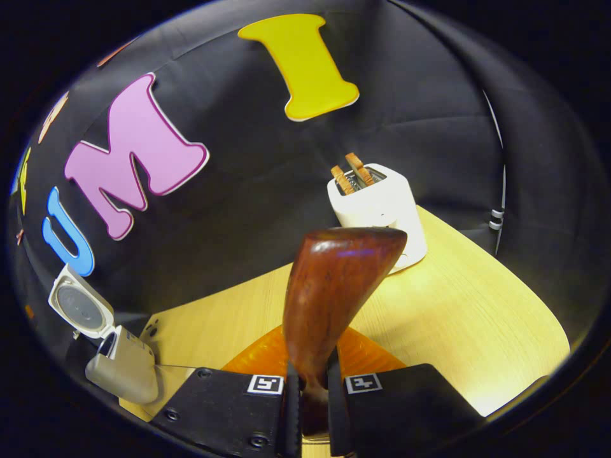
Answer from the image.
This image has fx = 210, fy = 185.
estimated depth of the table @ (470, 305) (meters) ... 0.190
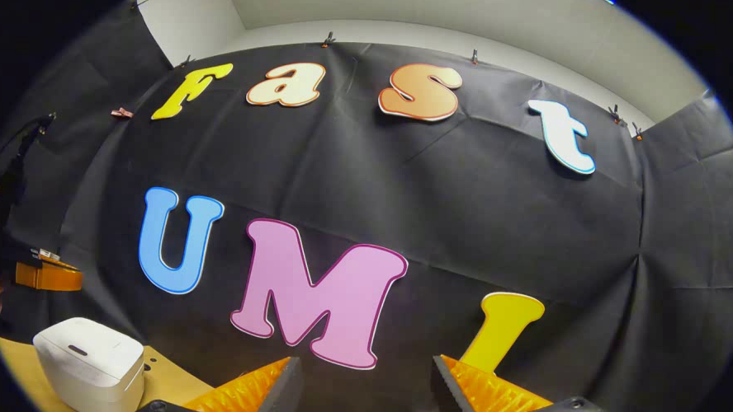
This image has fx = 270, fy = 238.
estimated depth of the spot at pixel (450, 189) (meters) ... 0.544
